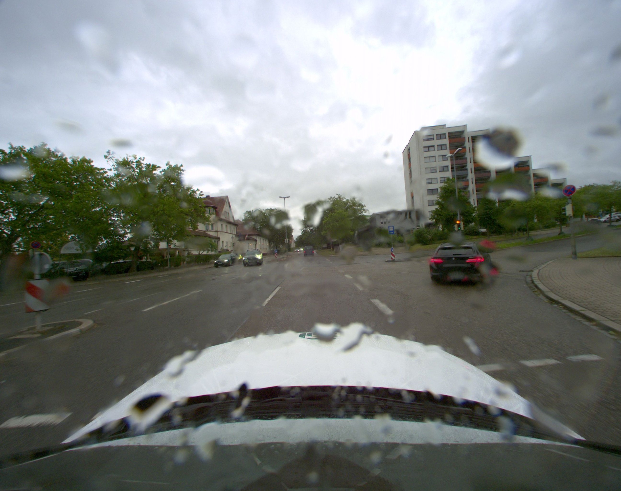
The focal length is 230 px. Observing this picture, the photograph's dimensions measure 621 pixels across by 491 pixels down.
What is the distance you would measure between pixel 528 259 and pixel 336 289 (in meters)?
14.1

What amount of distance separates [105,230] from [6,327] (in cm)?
1872

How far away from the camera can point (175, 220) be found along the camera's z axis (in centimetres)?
2456

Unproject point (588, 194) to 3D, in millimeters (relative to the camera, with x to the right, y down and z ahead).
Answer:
(32187, -5781, 27385)

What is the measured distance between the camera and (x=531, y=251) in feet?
62.4

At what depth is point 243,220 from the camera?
226 feet

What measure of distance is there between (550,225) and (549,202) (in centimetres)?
3985

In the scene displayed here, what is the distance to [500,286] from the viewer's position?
24.7 ft

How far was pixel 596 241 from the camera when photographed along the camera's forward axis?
21677mm

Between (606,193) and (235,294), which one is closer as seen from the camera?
(235,294)

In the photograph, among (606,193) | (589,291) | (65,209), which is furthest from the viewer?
(606,193)

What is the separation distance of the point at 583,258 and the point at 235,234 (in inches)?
2157

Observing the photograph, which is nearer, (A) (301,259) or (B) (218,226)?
(A) (301,259)

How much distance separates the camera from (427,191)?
5589 centimetres

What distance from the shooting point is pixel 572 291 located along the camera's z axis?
6.17 m

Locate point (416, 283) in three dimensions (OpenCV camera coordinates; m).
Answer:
(3.80, 1.44, 8.70)

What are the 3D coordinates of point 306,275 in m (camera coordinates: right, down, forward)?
(-0.45, 1.75, 13.00)

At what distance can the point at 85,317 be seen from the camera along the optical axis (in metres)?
4.78

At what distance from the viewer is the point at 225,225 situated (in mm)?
50082

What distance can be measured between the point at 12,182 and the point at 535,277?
34.1 meters

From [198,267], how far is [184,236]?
550cm

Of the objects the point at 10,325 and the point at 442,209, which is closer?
the point at 10,325

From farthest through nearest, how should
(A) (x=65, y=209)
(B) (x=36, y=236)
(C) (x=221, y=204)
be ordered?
(C) (x=221, y=204) > (B) (x=36, y=236) > (A) (x=65, y=209)
